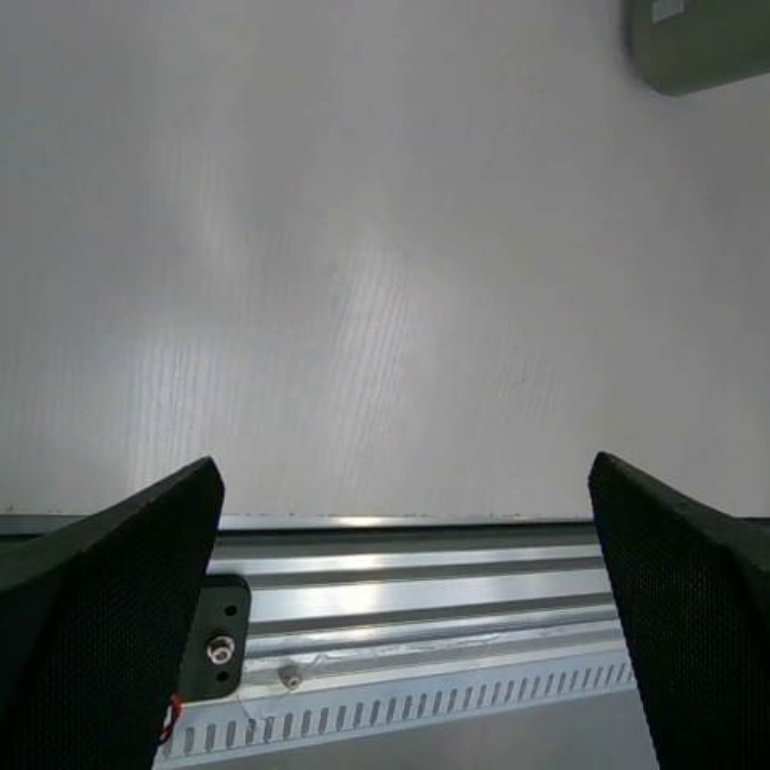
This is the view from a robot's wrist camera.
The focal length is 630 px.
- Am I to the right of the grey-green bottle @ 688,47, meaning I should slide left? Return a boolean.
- False
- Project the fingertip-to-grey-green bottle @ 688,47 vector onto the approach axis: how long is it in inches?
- 8.9 inches
